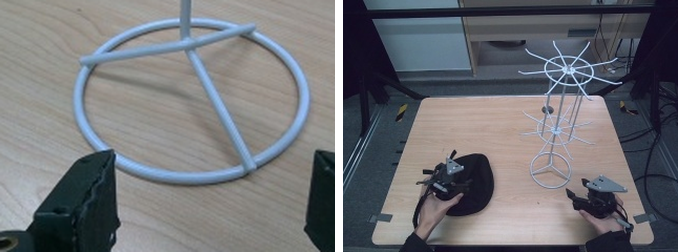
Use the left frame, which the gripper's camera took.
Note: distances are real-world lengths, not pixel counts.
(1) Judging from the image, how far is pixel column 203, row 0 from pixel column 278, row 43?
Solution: about 2.9 inches
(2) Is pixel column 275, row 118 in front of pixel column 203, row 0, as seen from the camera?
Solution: yes
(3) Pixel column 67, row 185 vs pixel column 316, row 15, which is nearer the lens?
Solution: pixel column 67, row 185
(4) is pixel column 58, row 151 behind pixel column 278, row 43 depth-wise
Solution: no
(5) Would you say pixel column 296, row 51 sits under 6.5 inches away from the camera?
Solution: no
